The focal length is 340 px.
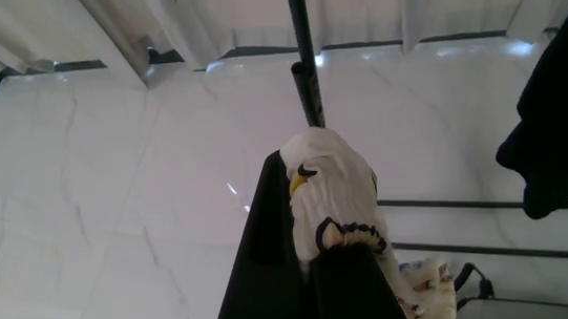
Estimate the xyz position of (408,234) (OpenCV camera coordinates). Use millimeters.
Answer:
(389, 236, 1089)

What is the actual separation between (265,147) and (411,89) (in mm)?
598

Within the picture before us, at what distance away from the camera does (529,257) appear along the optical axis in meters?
0.990

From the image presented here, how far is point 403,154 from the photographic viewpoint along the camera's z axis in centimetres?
122.0

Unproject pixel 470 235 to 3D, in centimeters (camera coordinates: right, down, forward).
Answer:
(55.7, 22.8, 105.0)

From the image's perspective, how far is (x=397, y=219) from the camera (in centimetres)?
111.9

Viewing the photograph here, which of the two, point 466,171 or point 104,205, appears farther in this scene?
point 104,205

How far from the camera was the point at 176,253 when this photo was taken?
122.4 cm

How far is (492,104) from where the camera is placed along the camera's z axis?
4.057 ft

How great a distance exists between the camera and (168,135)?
59.25 inches

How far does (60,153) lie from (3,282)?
2.019ft

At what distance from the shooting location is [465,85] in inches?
51.01

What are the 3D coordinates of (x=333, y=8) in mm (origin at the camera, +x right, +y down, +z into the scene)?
(187, -575, 1330)

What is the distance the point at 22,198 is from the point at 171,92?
34.18 inches

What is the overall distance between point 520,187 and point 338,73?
0.756m

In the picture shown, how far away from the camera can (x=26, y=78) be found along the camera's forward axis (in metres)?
1.967

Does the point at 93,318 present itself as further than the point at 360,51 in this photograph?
No

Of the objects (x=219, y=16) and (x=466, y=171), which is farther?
(x=219, y=16)

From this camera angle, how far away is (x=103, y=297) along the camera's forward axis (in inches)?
47.33

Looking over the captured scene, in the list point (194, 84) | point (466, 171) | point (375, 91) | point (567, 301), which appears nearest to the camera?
point (567, 301)

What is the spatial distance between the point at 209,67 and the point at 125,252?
2.999ft

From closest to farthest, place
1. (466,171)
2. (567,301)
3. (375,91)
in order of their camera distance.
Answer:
(567,301), (466,171), (375,91)

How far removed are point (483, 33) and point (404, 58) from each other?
0.289 meters
